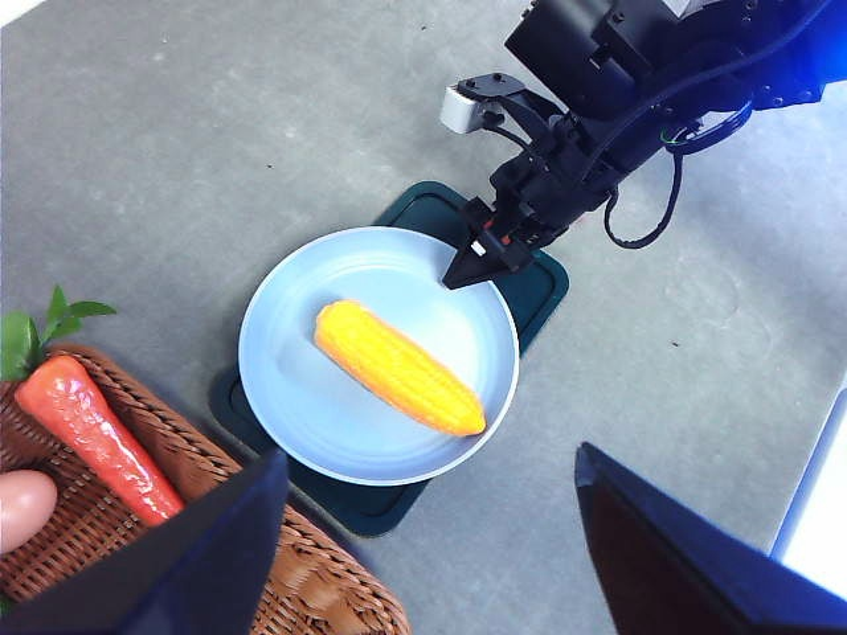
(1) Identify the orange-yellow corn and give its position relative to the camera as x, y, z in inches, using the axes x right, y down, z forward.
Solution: (-1.0, 1.3, 16.1)
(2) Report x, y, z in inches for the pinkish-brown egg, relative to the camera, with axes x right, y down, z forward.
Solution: (-9.6, 4.5, 14.0)
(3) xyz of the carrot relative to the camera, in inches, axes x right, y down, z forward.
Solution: (-7.8, 2.8, 14.1)
